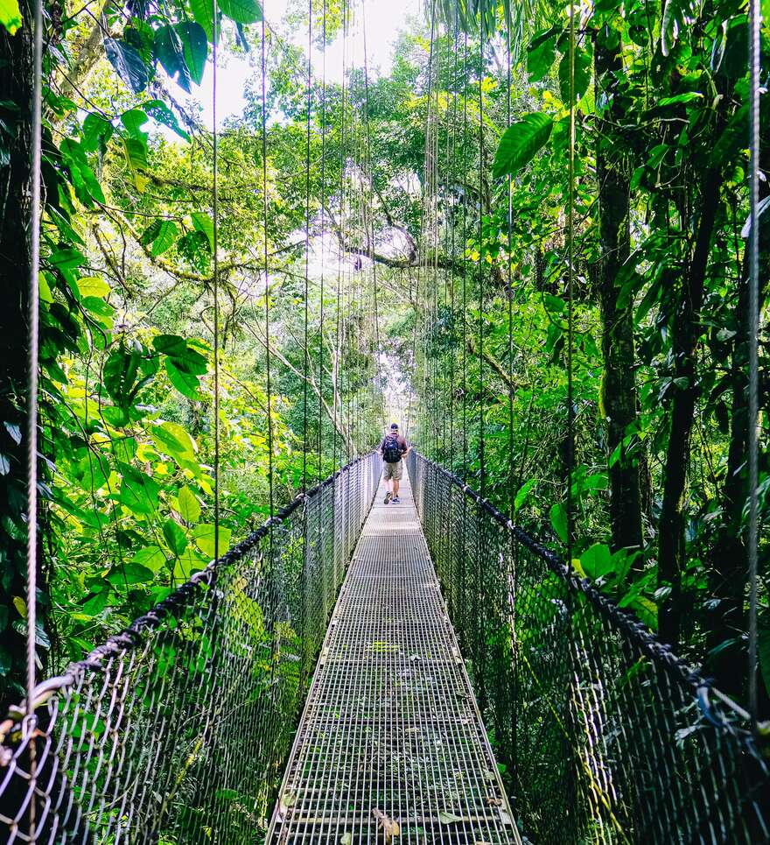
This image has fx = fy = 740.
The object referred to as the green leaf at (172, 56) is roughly 0.9 feet long.
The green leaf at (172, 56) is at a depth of 9.5 feet.
